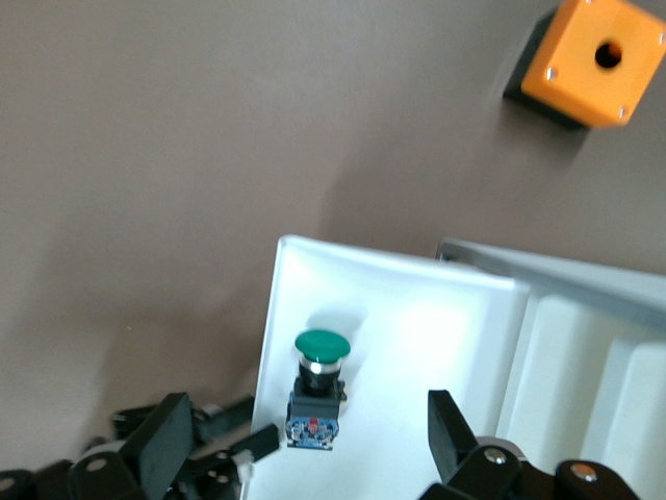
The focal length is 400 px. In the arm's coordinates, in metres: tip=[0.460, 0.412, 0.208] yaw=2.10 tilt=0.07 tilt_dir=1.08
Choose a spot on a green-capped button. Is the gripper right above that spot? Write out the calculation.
Green-capped button: pixel (323, 346)
Spot straight below the gripper: (312, 302)
Offset right in the image ≈ 0.007 m
Offset up in the image ≈ -0.022 m
Image right, in the arm's axes = (cos(yaw), sin(yaw)) = (cos(2.10), sin(2.10)) = (-0.505, 0.863)
Image up, in the arm's axes = (-sin(yaw), cos(yaw)) = (-0.863, -0.505)
Move = offset right · image right + offset up · image up = 0.007 · (-0.505, 0.863) + (-0.022) · (-0.863, -0.505) = (0.015, 0.017) m
Goal = tip + move = (0.460, 0.412) + (0.015, 0.017) = (0.475, 0.429) m
Distance to move = √(0.015² + 0.017²) = 0.023 m
Lined up (within 0.02 m)? 0.023 ≥ 0.02, so no
